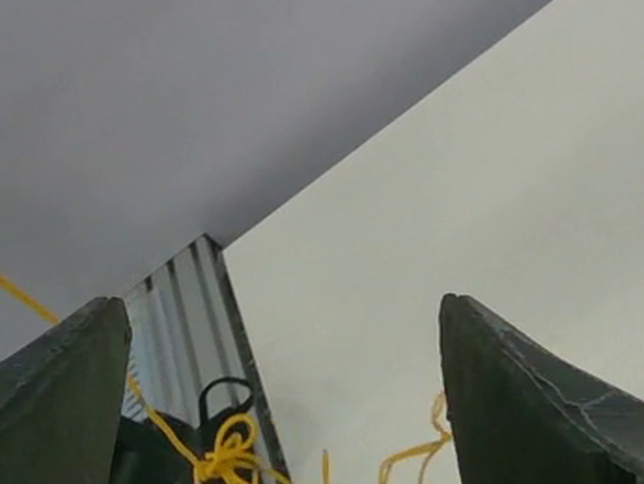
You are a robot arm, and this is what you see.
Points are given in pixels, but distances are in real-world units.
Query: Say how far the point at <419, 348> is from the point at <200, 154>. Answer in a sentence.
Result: The segment joining the point at <419, 348> and the point at <200, 154> has a length of 29.5 cm.
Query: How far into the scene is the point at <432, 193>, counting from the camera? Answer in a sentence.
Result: The camera sees the point at <432, 193> at a depth of 65.4 cm.
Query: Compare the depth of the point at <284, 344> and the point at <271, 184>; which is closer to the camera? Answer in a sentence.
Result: In the comparison between the point at <284, 344> and the point at <271, 184>, the closer to the camera is the point at <284, 344>.
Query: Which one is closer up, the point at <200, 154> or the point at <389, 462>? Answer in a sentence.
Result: Weighing the point at <200, 154> against the point at <389, 462> for camera distance, the nearer is the point at <389, 462>.
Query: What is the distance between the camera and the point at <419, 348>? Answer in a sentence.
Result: From the lens, the point at <419, 348> is about 57.8 cm away.
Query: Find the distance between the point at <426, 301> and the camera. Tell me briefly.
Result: The point at <426, 301> is at a depth of 59.7 cm.
